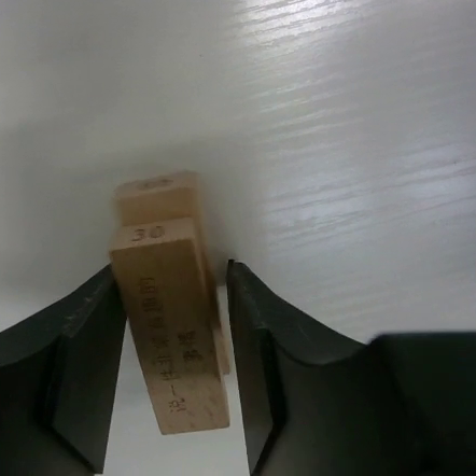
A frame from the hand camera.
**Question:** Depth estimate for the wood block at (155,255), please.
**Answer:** It's about 11.5 cm away.

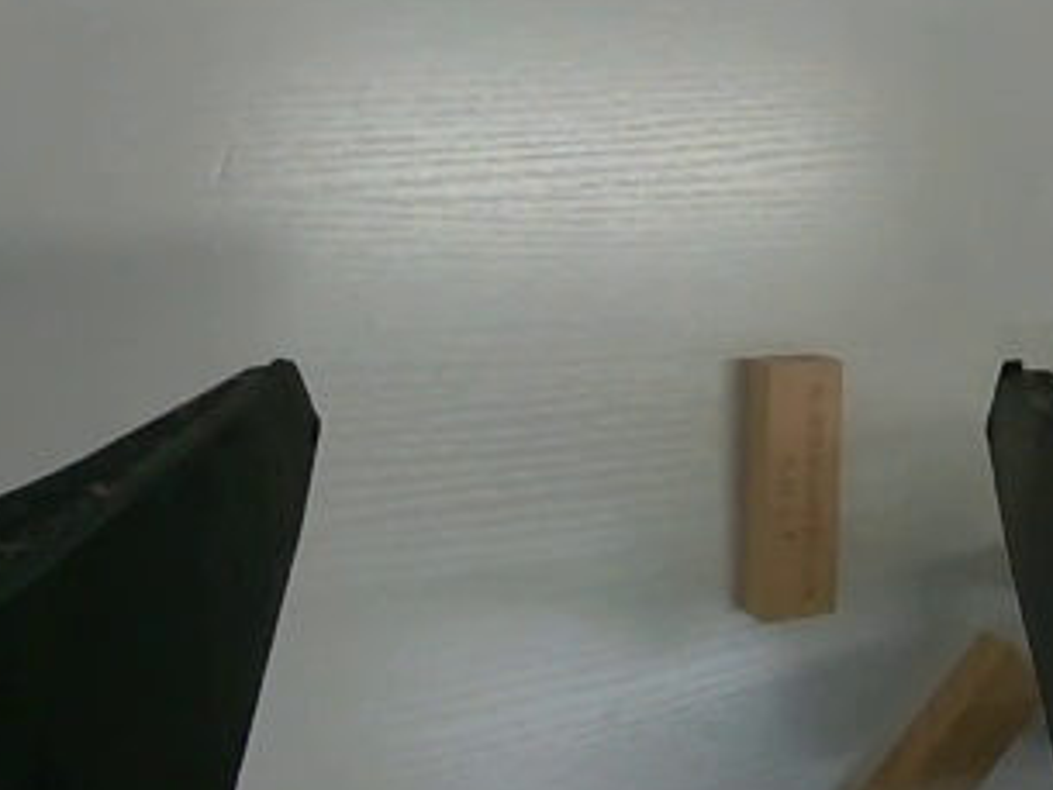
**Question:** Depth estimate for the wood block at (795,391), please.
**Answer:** It's about 38.3 cm away.

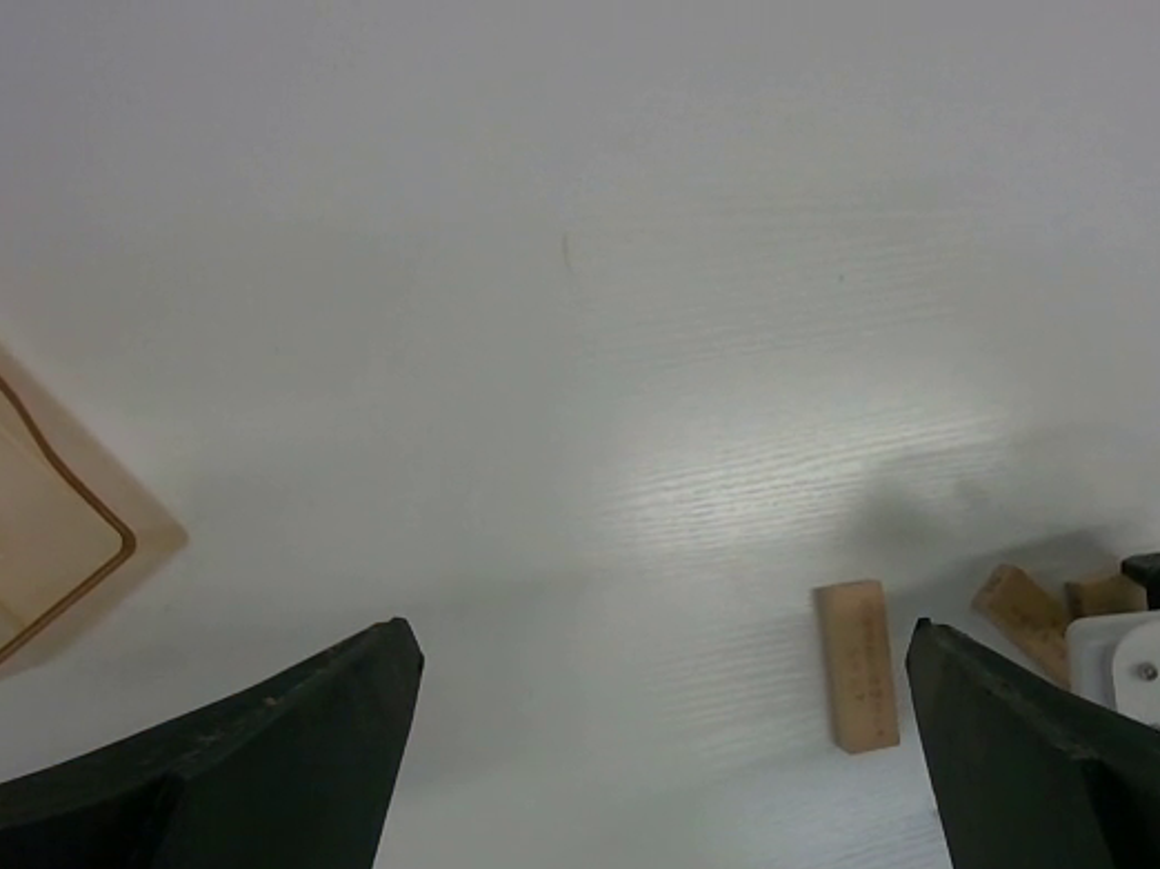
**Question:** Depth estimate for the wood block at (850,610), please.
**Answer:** It's about 38.2 cm away.

